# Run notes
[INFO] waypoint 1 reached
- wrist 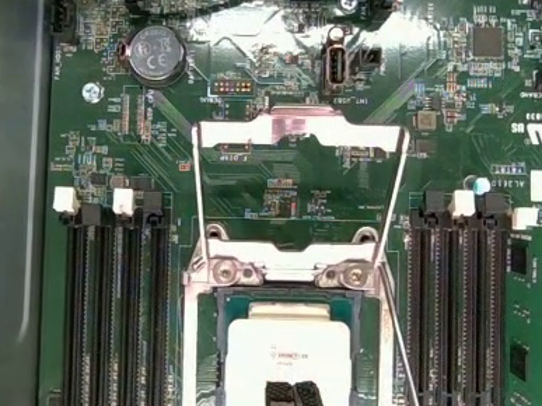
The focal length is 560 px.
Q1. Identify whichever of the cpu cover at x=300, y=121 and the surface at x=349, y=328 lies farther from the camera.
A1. the surface at x=349, y=328

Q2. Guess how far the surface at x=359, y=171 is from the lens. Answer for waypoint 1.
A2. ~20.5 centimeters

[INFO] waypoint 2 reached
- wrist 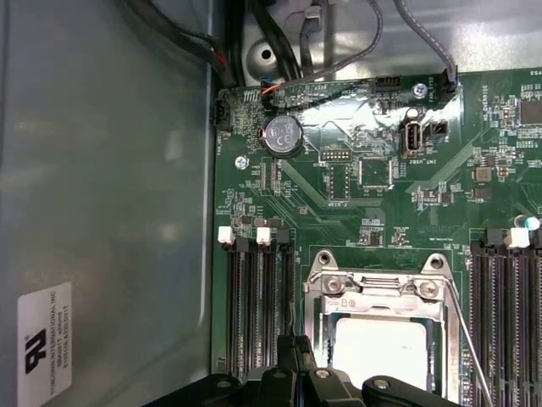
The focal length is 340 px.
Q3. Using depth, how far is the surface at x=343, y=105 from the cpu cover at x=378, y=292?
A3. ~9.9 centimeters

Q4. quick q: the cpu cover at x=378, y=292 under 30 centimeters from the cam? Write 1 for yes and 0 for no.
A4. 1

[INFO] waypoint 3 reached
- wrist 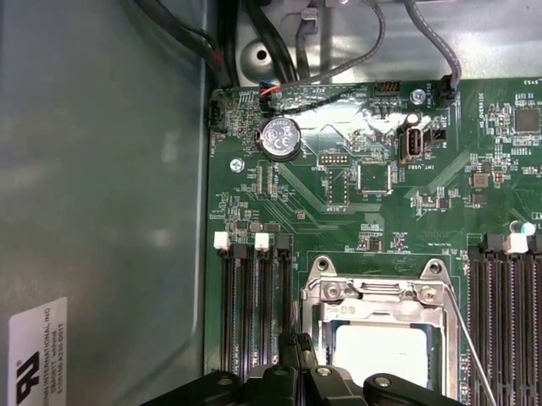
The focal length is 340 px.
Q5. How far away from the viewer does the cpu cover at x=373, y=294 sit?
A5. ~16.5 centimeters

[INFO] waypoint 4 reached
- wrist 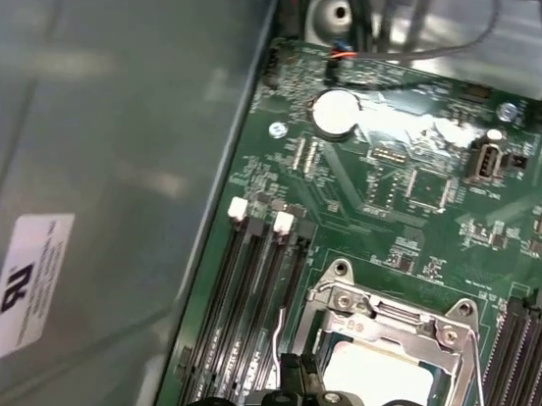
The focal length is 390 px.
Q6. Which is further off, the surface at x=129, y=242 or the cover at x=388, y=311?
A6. the cover at x=388, y=311

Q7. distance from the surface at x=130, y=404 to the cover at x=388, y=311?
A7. ~11.7 centimeters

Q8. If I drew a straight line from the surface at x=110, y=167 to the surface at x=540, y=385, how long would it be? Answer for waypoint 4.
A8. ~18.3 centimeters

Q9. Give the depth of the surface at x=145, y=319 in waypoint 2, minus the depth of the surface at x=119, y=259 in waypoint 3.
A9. 2.4 centimeters

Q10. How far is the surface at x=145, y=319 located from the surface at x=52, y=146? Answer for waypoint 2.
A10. ~7.5 centimeters

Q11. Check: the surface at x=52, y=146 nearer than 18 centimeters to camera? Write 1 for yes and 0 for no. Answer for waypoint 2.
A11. 1

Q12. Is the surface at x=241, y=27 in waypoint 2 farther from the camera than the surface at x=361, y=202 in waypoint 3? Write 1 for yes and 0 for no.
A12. 1

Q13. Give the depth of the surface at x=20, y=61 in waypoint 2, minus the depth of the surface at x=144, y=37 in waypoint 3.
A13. -4.2 centimeters

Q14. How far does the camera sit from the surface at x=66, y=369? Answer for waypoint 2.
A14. ~9.4 centimeters

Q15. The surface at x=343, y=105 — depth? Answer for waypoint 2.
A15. ~18.0 centimeters

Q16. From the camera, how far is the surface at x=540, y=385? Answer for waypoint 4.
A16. ~15.7 centimeters

